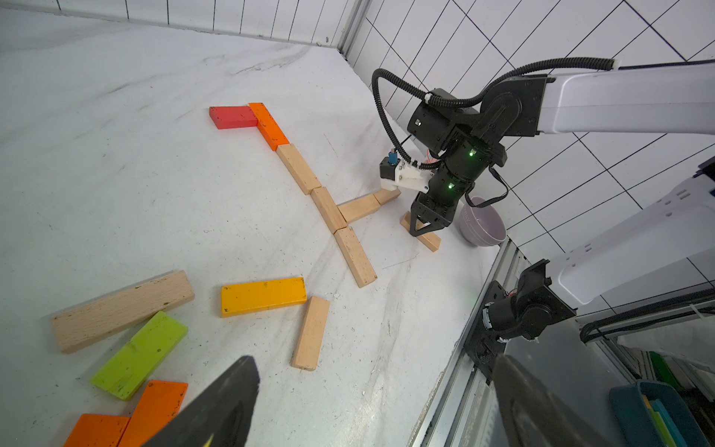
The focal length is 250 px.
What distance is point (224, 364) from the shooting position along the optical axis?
248 millimetres

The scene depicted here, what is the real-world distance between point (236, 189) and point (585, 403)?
74.5 centimetres

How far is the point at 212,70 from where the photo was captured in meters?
0.427

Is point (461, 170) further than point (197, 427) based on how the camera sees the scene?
Yes

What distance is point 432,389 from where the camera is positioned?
1.160 ft

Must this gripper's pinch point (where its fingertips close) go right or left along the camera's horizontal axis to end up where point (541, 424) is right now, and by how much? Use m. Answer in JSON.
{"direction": "right", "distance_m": 0.046}

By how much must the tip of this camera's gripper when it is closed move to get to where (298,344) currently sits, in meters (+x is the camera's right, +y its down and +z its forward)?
(-0.080, 0.075, 0.185)

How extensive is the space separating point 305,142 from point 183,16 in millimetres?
302

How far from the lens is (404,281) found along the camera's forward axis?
1.393 ft

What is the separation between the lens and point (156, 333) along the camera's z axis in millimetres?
224

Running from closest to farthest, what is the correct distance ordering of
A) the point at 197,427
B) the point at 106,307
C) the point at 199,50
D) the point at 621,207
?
the point at 197,427
the point at 106,307
the point at 199,50
the point at 621,207

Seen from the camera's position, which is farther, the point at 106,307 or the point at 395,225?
the point at 395,225

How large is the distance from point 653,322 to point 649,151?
1.116 ft

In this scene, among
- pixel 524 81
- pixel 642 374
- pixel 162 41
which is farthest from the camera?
pixel 642 374

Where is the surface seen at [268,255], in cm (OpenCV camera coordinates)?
(-13.0, 3.8, 32.4)

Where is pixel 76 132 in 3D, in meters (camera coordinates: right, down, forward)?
(-0.322, -0.095, 0.276)

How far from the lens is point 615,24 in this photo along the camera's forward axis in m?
0.452

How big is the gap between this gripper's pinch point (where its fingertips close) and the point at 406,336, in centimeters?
30.2

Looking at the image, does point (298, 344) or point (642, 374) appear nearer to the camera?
point (298, 344)

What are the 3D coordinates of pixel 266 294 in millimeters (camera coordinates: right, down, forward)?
(-118, 75, 286)

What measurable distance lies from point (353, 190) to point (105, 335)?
1.168 ft

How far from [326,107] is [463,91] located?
35.0cm

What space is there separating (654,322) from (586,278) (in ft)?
1.297

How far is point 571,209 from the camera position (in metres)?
0.597

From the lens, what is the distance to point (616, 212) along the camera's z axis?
0.549m

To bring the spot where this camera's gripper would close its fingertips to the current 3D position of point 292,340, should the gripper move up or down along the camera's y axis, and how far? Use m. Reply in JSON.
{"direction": "down", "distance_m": 0.075}

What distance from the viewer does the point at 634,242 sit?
0.300 metres
